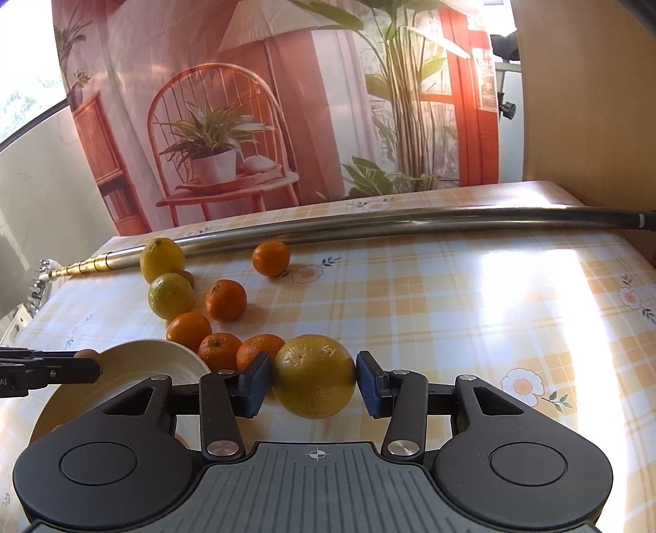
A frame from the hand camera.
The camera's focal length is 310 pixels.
Does the yellow fruit at pixel (x=313, y=367) fall short of being as close to the camera as the lemon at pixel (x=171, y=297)? Answer: no
If we cropped this photo down to only its left half, would the lemon still be in it? Answer: yes
If the lemon and the yellow fruit at pixel (x=313, y=367) were both pushed leftward across the camera's view, which of the yellow fruit at pixel (x=313, y=367) or the lemon would be in the lead? Answer: the lemon
Making a two-panel strip of the orange at pixel (x=187, y=330) and the yellow fruit at pixel (x=313, y=367) arranged as they are in the photo, which panel goes on the right, the yellow fruit at pixel (x=313, y=367) or the orange at pixel (x=187, y=330)? Answer: the yellow fruit
Subtracting the camera distance of the yellow fruit at pixel (x=313, y=367) from that of the lemon, is the result negative or positive? Answer: positive
